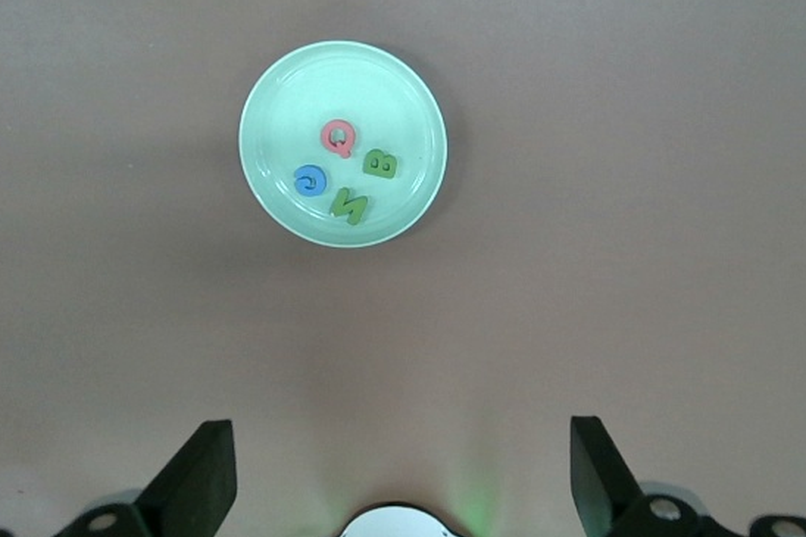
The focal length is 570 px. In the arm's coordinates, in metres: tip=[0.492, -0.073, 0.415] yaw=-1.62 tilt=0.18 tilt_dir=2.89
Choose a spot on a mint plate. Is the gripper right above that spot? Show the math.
Mint plate: at (346, 169)
Where the gripper would land: (439, 163)
Error right in the picture ~ -0.094 m
Error up in the picture ~ -0.010 m
Picture right, in the arm's axes = (cos(yaw), sin(yaw)) = (cos(-1.62), sin(-1.62)) = (-0.049, -0.999)
Picture up, in the arm's axes = (-sin(yaw), cos(yaw)) = (0.999, -0.049)
Move = error right * picture right + error up * picture up = -0.094 * (-0.049, -0.999) + (-0.010) * (0.999, -0.049) = (-0.005, 0.094) m
New position = tip + move = (0.492, -0.073) + (-0.005, 0.094) = (0.487, 0.021) m
Length of the move = sqrt((-0.005)**2 + 0.094**2) = 0.094 m
Lined up (within 0.02 m)? 0.094 >= 0.02, so no
